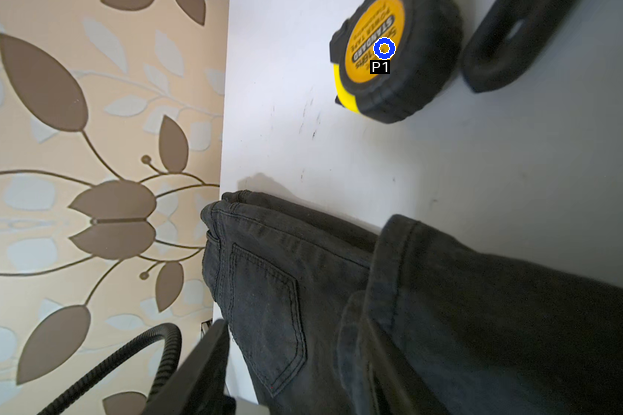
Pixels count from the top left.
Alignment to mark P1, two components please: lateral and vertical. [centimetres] 4.7 centimetres right, then 9.1 centimetres up
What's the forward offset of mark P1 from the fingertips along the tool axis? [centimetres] 7.5 centimetres
